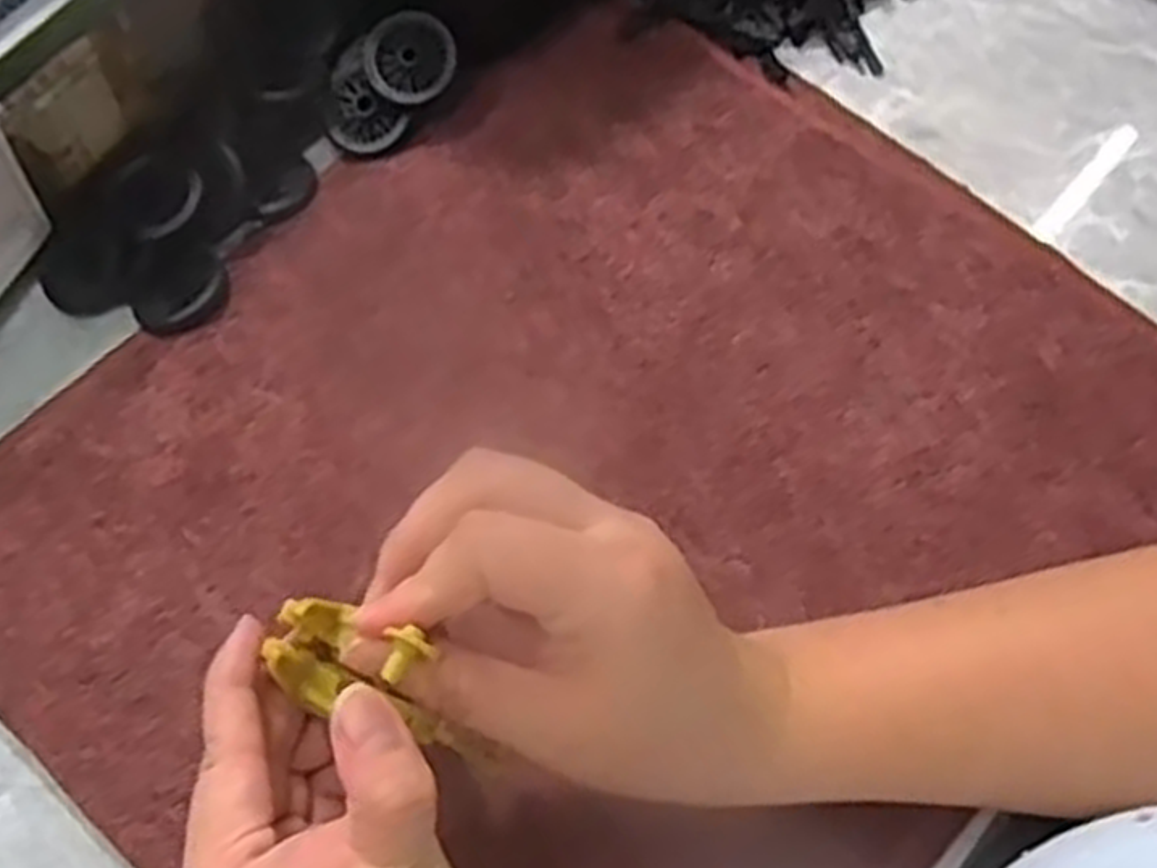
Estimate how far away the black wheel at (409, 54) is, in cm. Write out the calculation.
Edges: (408, 11), (408, 110)
True span: about 3.9 cm
Apparent span = 110 - 11 = 99 px
Focal length: about 1290 px
Depth = focal length * true span / apparent span = 1290 * 3.9 / 99 = 50.8 cm
